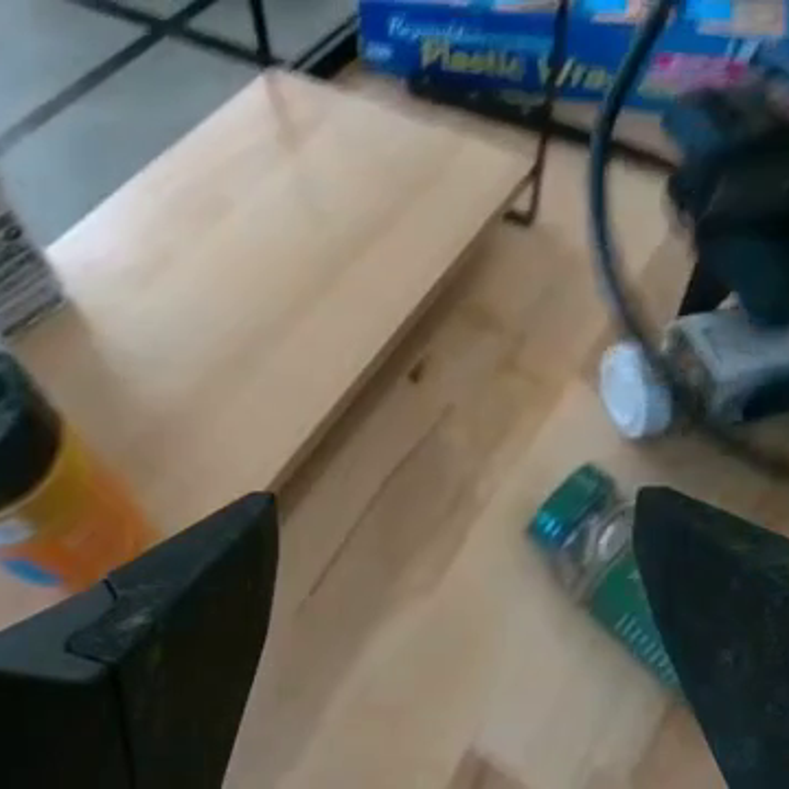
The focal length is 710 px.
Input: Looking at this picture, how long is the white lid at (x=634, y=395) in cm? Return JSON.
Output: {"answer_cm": 4.3}
